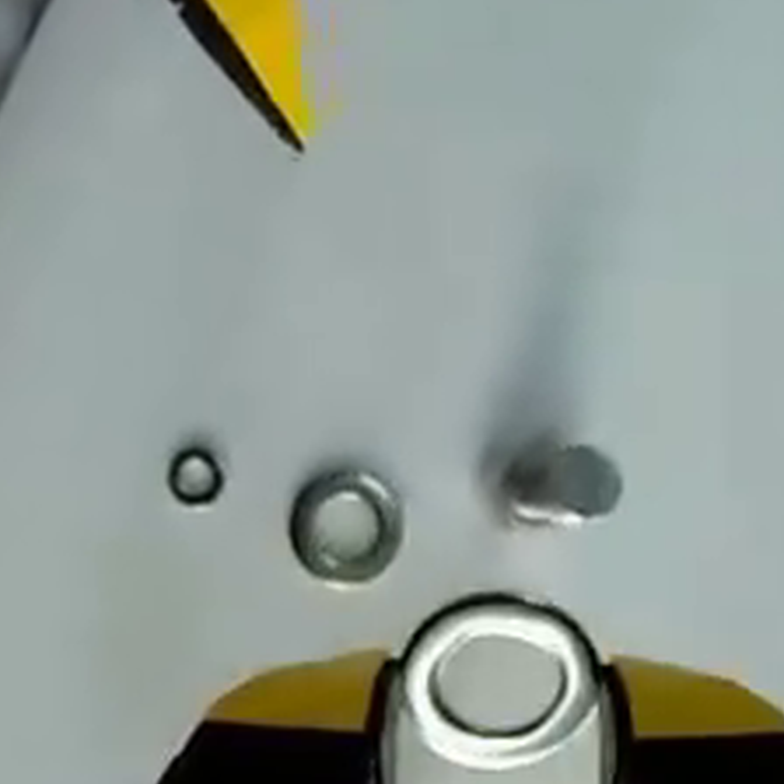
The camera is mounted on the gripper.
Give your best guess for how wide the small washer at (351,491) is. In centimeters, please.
The small washer at (351,491): about 3.4 cm.

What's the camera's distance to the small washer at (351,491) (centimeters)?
I'd say 22.5 cm.

